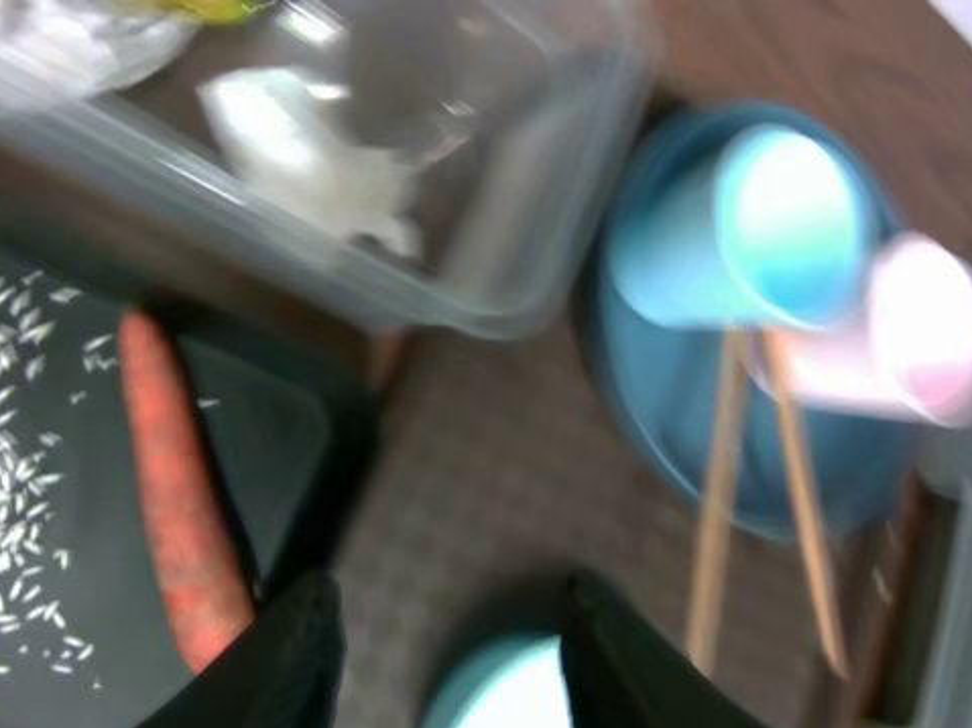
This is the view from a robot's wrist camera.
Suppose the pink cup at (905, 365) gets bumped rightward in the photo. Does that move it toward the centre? no
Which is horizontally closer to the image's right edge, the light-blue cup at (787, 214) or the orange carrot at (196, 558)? the light-blue cup
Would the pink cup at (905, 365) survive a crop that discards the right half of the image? no
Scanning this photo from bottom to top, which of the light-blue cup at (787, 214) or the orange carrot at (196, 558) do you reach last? the light-blue cup
